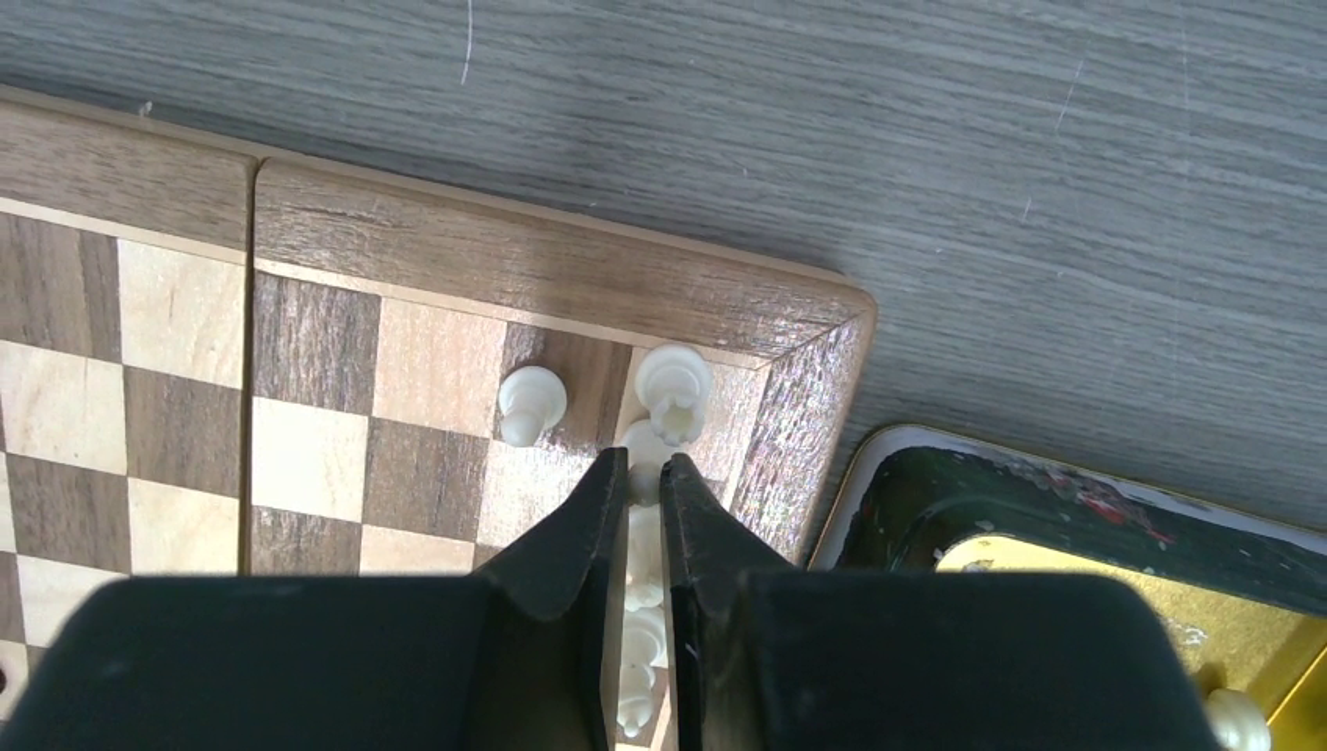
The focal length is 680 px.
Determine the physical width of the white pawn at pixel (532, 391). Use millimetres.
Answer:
about 15 mm
